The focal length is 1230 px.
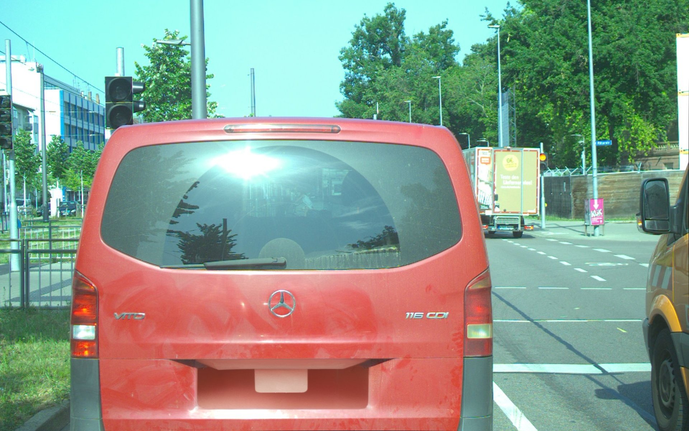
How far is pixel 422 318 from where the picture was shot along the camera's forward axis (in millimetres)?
4978

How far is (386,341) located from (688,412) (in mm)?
3011

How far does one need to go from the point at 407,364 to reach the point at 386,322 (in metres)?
0.19

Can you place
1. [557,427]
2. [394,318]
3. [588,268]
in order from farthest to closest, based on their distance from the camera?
[588,268], [557,427], [394,318]

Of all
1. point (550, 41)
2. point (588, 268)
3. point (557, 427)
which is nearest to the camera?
point (557, 427)

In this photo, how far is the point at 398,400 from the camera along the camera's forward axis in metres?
4.98

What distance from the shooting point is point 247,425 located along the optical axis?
4989 millimetres

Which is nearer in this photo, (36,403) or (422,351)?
(422,351)

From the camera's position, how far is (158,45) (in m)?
34.9

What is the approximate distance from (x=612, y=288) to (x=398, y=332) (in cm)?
1583

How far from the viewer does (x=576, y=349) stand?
12542 mm

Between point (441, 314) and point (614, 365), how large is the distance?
678cm

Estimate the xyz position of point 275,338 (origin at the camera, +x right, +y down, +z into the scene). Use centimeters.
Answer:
(-27, 51, 495)

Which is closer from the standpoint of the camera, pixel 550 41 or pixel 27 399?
pixel 27 399

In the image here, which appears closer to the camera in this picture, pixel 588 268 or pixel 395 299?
pixel 395 299

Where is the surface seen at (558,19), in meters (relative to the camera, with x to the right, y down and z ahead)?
(13.96, -12.29, 79.31)

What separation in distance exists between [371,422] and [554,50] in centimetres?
7012

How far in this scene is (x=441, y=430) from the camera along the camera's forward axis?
500 cm

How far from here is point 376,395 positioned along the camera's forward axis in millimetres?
4979

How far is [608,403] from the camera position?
30.1ft

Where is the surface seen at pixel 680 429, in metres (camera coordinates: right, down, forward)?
(2.07, 1.32, 7.51)

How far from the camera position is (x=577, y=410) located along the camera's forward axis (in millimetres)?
8816

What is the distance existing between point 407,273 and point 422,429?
0.63 meters
